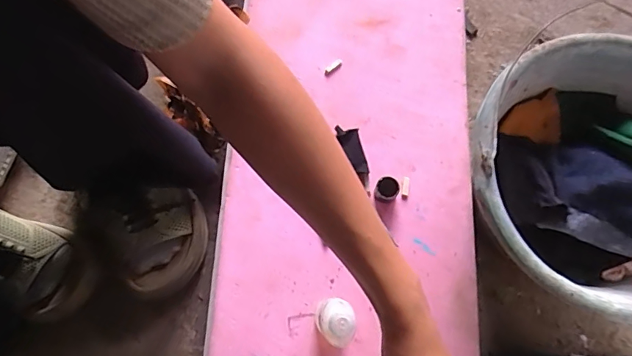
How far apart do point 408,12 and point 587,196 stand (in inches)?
11.73

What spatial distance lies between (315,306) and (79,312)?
0.896 feet

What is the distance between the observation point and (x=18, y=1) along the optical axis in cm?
39.0

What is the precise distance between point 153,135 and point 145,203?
0.074 meters

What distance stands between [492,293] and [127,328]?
41.7cm

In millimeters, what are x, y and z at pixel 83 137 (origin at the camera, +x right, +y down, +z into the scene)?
(-245, -42, 454)

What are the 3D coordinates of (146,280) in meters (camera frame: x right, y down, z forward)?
(-0.187, 0.113, 0.480)

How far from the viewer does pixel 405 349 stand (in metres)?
0.310

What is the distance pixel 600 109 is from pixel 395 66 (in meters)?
0.219

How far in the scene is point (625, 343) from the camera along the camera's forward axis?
0.507 meters

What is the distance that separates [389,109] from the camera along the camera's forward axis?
20.30 inches

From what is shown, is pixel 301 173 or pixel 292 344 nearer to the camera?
pixel 301 173

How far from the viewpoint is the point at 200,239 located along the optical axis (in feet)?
1.650

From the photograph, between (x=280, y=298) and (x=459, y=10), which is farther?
(x=459, y=10)

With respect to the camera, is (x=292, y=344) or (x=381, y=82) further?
(x=381, y=82)

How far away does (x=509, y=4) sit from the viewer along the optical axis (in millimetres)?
623

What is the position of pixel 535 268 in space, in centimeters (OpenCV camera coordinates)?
(18.2, 7.5, 37.6)

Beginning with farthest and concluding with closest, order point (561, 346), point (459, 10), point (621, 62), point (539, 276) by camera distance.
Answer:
point (459, 10)
point (561, 346)
point (621, 62)
point (539, 276)

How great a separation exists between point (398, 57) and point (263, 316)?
1.105ft

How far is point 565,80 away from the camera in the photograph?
466 mm

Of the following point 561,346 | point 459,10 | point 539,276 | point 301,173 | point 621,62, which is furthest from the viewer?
point 459,10

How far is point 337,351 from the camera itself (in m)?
0.445

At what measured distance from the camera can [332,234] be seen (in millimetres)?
308
